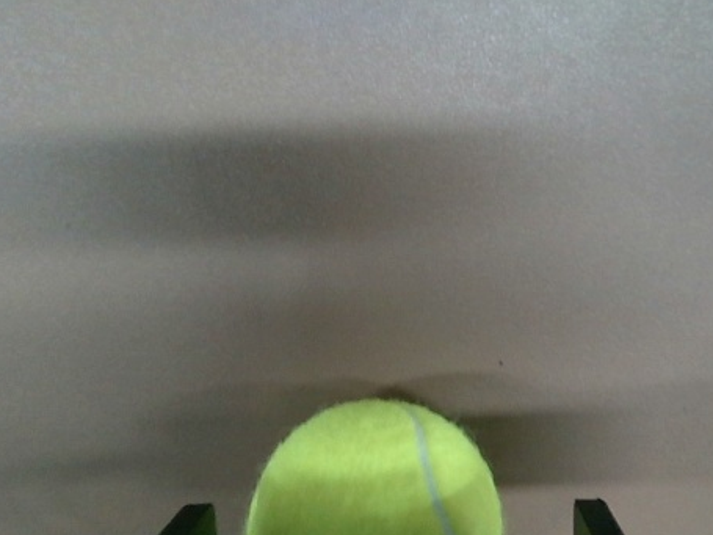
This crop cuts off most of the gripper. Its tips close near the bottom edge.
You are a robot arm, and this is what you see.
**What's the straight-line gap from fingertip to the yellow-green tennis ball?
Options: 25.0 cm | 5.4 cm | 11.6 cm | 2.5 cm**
2.5 cm

